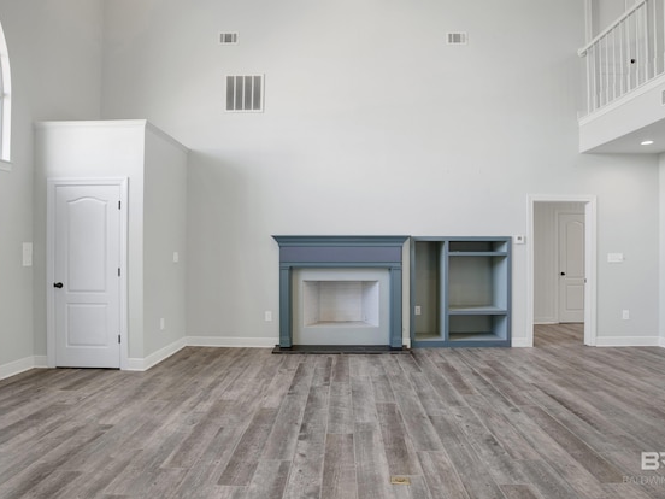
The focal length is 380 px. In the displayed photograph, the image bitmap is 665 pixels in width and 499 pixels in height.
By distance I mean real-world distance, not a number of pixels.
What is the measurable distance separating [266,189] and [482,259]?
325 cm

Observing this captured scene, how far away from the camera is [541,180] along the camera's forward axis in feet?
17.4

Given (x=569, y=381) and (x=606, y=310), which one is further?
(x=606, y=310)

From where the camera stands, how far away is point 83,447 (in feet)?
8.23

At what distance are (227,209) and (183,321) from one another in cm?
162

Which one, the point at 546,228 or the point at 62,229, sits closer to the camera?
the point at 62,229

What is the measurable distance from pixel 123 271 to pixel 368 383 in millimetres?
2836

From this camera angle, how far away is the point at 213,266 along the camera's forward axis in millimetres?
5283

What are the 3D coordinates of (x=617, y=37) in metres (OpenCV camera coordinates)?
(3.95, -2.93, 5.28)

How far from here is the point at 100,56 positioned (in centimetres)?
537

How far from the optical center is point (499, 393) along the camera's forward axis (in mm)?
3471

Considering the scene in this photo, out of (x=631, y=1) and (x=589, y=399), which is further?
(x=631, y=1)

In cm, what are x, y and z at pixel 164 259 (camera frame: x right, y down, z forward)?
(-203, 12, 466)

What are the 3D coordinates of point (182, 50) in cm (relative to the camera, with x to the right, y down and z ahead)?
(-209, -278, 537)

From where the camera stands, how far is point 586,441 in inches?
101

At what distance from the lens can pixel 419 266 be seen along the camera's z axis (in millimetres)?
5501

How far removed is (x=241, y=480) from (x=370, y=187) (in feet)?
12.9

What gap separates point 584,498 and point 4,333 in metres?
5.00

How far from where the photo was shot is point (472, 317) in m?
5.53

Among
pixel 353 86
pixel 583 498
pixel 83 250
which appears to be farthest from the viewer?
pixel 353 86

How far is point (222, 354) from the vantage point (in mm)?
4821

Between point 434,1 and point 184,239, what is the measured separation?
187 inches

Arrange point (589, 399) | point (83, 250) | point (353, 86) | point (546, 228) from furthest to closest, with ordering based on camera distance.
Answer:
point (546, 228), point (353, 86), point (83, 250), point (589, 399)
